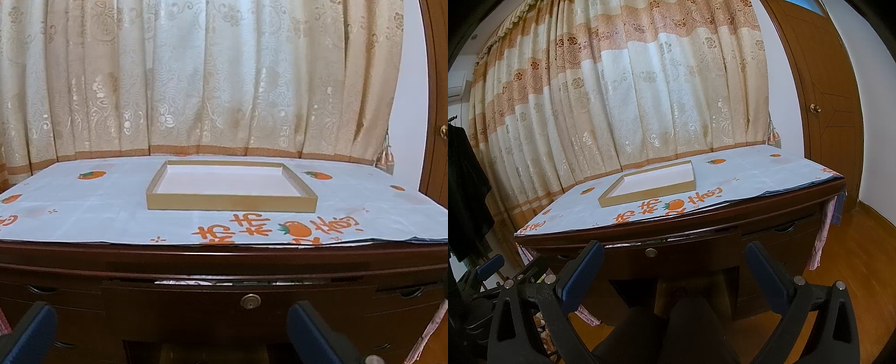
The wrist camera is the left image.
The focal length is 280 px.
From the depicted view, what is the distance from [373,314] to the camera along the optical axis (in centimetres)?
45.5

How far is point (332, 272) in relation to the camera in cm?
38.9

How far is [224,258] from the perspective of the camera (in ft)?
1.171

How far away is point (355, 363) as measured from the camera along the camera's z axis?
6.5 centimetres

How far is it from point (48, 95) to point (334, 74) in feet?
3.113

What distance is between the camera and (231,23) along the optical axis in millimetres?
774

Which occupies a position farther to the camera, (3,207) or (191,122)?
(191,122)

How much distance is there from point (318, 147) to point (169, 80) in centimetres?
53.8

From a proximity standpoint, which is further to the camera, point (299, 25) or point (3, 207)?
point (299, 25)

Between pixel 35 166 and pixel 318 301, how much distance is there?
96.3 centimetres

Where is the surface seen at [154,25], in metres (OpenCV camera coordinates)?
(-0.188, -0.492, 0.745)

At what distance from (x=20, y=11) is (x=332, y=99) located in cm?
110.0

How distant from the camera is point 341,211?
505 millimetres

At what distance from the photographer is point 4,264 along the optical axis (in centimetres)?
34.2

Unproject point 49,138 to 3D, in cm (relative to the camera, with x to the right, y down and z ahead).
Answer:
(-59.2, -17.1, 82.1)

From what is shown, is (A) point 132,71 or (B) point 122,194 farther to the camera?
(A) point 132,71

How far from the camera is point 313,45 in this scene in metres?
0.818

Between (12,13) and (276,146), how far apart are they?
1036mm

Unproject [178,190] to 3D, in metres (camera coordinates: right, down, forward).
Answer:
(-0.093, 0.018, 0.569)

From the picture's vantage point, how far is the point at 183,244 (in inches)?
14.11

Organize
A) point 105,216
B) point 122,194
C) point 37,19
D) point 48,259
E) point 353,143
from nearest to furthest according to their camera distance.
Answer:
1. point 48,259
2. point 105,216
3. point 122,194
4. point 37,19
5. point 353,143

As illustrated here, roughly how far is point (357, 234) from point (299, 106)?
592mm

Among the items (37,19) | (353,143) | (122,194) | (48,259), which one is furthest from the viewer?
(353,143)
